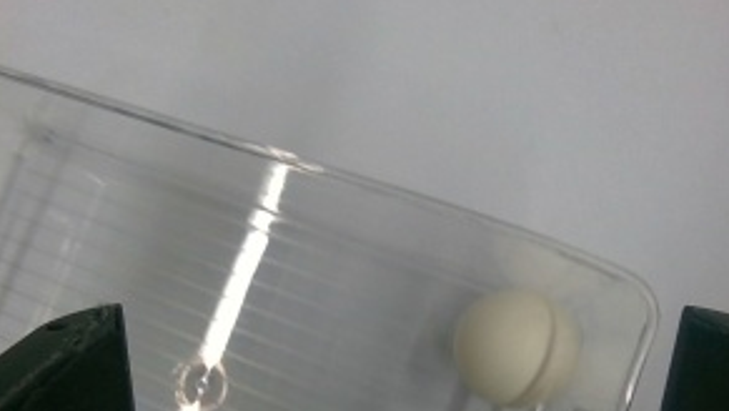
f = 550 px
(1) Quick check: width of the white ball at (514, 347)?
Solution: Close to 39 mm.
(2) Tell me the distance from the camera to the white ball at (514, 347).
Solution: I'd say 170 mm.
